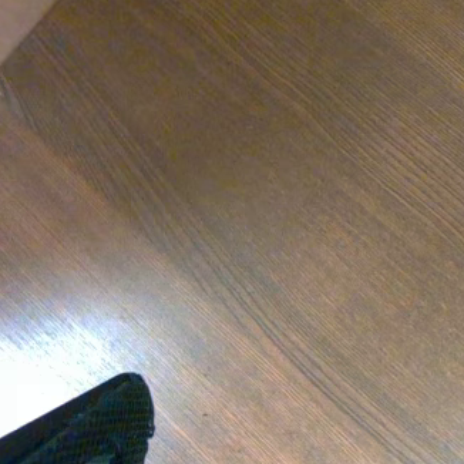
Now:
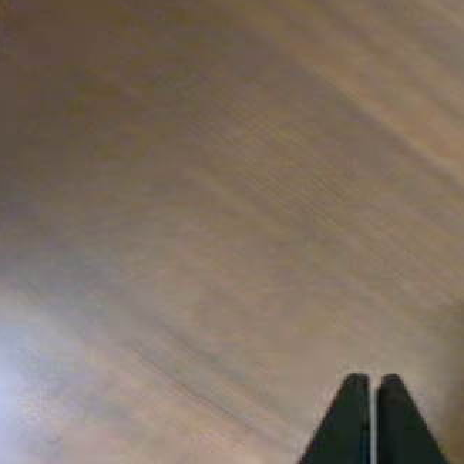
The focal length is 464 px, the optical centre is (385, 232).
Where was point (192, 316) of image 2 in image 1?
[333, 319]
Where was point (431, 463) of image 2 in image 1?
on the gripper
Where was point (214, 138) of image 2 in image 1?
[366, 153]
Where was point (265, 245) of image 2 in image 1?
[405, 258]
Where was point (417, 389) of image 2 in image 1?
out of view
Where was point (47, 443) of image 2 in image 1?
[200, 417]
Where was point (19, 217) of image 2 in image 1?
[196, 214]
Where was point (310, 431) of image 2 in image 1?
[431, 447]
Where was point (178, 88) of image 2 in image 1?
[338, 106]
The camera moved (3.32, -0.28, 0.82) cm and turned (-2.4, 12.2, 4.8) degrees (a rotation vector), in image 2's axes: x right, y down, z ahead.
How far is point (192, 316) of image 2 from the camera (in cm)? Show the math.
In image 1: (333, 319)
Lens distortion: small
Corrected for the turn = (333, 319) rotated by (2.4, -12.2, -4.8) degrees = (237, 311)
Parallax in x = 237 - 192 = 45 px
Pixels from centre = 237 - 385 = -148 px
Depth = (focal length · move right - pixels from centre · move ahead) / parallax = (464 · 3.32 - (-148) · 0.82) / 45 = (1540.48 - (-121.36)) / 45 = 1661.84 / 45 = 36.9 cm
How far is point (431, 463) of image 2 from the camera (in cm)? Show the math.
In image 1: it moves with the camera, so can't triangulate
Estimated depth ≈ 5.9 cm
